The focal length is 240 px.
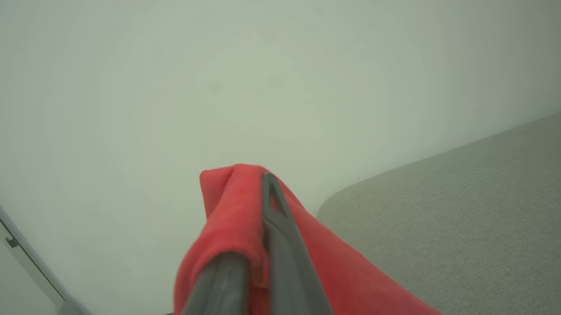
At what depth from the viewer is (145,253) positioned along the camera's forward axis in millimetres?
680

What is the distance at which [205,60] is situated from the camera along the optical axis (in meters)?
0.525

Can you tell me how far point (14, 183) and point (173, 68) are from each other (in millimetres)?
592

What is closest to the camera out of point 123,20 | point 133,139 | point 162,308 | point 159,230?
point 123,20

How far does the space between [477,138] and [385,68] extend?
0.917ft

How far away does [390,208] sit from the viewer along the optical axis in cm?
39.8

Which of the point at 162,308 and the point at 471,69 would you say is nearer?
the point at 471,69

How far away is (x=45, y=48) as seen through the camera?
0.506m

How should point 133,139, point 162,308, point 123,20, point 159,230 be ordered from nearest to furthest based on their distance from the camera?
point 123,20 < point 133,139 < point 159,230 < point 162,308

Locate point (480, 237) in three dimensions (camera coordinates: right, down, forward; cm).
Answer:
(23.5, 9.4, 27.8)

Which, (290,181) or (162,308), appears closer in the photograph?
(290,181)

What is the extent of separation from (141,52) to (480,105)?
2.484ft

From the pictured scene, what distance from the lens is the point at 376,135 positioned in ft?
1.875

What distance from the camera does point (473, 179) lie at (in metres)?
0.375

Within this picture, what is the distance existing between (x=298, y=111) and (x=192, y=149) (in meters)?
0.272

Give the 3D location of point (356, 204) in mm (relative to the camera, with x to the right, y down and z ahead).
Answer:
(145, 90, 461)

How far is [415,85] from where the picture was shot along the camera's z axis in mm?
536

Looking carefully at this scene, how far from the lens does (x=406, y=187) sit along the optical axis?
435 millimetres

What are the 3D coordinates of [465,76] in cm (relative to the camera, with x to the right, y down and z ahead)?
(39.6, -17.4, 52.9)

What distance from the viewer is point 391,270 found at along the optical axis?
296mm

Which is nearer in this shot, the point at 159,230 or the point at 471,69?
the point at 471,69

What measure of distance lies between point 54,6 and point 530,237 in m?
0.886

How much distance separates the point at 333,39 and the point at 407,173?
1.036ft
